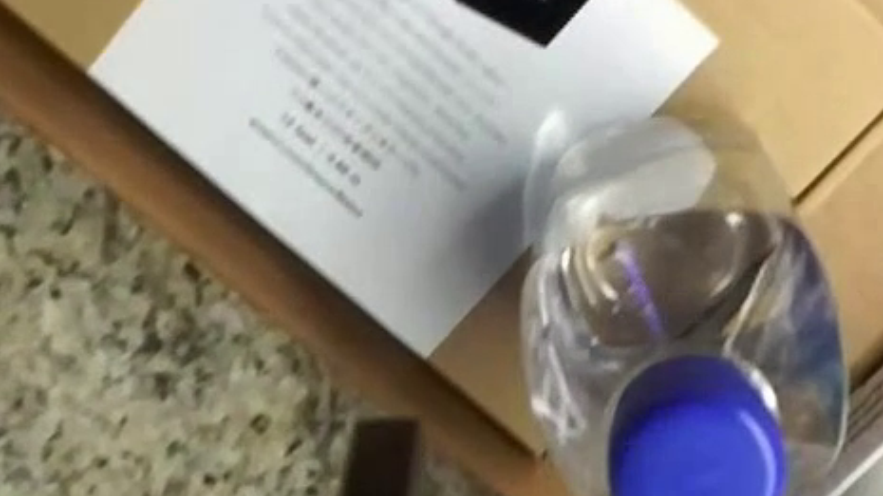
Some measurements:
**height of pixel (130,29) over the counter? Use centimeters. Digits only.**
3.0

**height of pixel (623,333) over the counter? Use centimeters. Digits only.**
16.0

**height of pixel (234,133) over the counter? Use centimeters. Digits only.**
2.9

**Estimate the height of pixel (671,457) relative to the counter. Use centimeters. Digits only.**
21.0

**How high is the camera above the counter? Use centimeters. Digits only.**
42.1

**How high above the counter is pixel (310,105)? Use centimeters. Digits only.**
2.9

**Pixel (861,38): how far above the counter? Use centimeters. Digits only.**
2.9

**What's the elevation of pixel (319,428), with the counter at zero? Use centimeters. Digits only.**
0.0

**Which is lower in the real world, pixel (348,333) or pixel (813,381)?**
pixel (348,333)

